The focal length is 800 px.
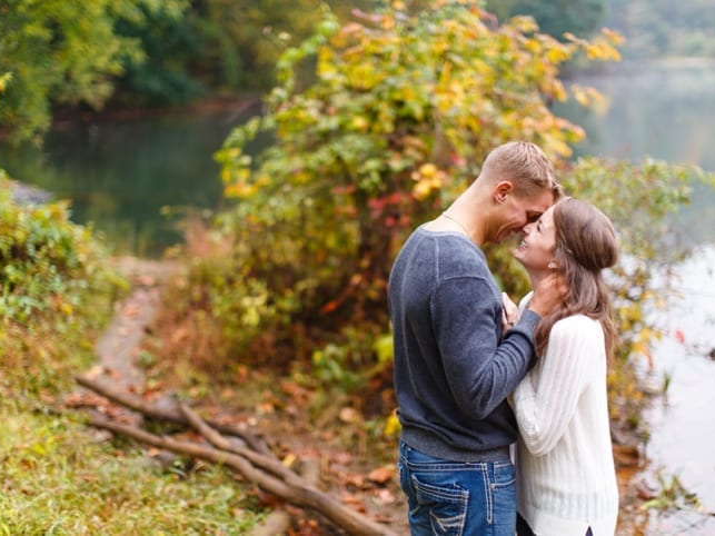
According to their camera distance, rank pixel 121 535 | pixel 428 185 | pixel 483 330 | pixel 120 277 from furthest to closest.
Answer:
pixel 120 277 → pixel 428 185 → pixel 121 535 → pixel 483 330

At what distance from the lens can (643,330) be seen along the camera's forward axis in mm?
5004

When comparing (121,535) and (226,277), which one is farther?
(226,277)

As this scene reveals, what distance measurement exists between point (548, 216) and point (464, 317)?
1.42 feet

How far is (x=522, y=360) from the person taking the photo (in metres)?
1.95

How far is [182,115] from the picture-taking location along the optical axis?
30.8 metres

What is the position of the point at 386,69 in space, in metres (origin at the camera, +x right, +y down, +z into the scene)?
(0.21, -1.42, 5.70)

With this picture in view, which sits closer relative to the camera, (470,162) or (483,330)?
(483,330)

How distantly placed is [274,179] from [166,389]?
188 centimetres

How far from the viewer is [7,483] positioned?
3415 mm

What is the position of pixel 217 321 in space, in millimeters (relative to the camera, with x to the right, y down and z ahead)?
(-1191, 459, 6814)

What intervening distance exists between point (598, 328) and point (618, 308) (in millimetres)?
3391

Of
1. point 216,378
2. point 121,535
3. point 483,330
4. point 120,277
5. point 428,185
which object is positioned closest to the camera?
point 483,330

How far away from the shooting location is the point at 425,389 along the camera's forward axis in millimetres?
2086

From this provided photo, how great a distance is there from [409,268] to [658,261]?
4.20m

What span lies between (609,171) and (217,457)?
3.29 m

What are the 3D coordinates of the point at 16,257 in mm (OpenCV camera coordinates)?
(-2336, -72, 5515)

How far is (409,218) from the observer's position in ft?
19.1

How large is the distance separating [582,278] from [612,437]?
3553mm

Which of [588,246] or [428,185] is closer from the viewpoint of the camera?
[588,246]

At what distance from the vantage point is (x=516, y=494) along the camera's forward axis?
7.17 ft

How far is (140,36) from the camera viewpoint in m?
28.9

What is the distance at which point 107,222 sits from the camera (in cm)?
1328
